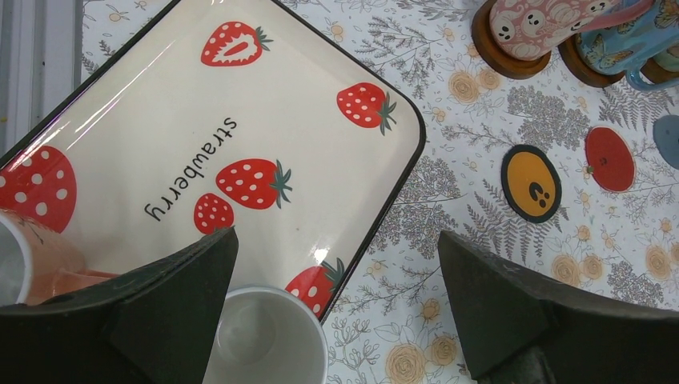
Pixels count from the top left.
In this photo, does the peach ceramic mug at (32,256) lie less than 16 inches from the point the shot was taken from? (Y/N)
Y
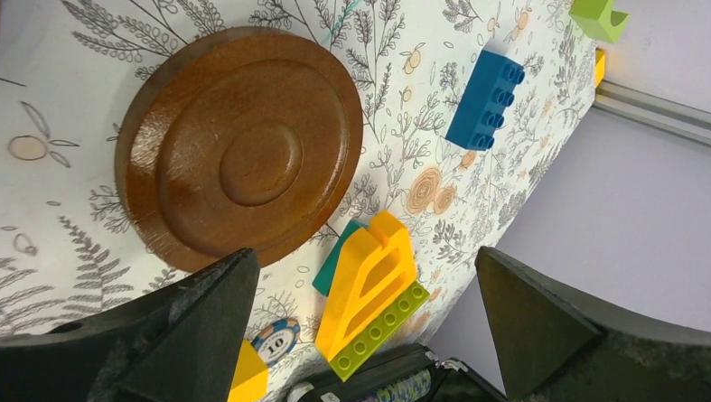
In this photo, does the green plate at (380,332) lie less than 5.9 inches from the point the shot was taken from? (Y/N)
N
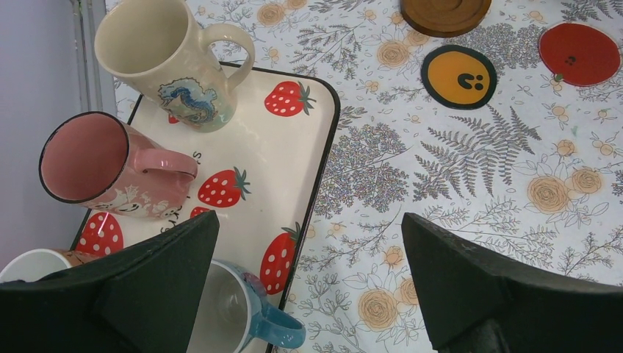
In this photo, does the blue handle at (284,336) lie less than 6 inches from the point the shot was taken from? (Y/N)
N
